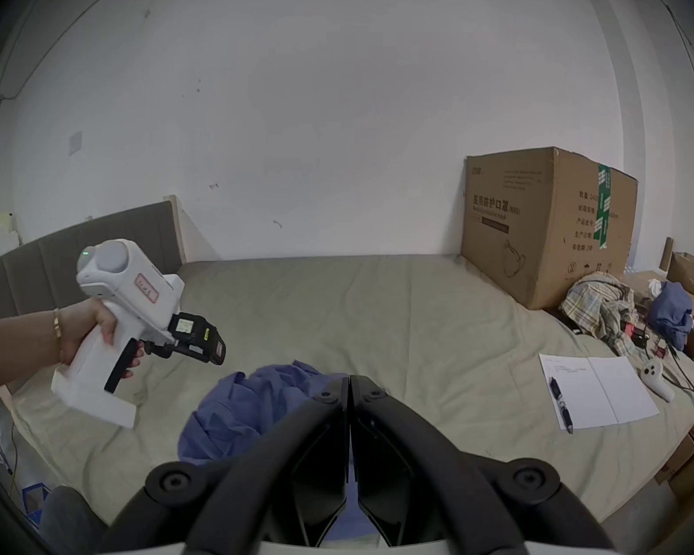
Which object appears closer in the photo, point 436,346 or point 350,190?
point 436,346

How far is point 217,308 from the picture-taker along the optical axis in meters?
0.707

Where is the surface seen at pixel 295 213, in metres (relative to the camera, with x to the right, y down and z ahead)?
(-0.246, -0.303, 1.148)

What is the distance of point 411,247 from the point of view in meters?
1.196

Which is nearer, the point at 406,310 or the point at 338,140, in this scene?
the point at 406,310

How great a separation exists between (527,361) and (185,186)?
1573 millimetres

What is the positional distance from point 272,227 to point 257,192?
18.9 centimetres

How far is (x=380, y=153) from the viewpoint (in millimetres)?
1030

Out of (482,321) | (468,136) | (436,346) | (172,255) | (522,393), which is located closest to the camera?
(522,393)

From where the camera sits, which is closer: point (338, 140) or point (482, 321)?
point (482, 321)

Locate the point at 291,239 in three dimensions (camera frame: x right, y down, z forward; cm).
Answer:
(-27.2, -18.5, 119.6)

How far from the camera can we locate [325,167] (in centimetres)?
106.3

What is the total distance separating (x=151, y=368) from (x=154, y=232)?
2.663ft

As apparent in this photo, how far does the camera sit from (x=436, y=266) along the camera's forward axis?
3.317 ft

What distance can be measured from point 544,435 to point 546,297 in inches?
19.95

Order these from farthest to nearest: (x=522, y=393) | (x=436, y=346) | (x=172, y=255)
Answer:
(x=172, y=255) > (x=436, y=346) > (x=522, y=393)

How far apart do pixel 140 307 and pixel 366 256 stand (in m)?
0.999

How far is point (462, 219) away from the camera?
1133 millimetres

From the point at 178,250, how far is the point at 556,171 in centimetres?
163.0

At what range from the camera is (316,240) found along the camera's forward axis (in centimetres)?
119.4

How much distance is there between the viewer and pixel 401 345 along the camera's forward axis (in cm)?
53.4

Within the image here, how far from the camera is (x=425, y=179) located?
3.506 feet

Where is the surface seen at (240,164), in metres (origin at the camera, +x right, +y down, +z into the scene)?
(-0.518, -0.543, 1.061)
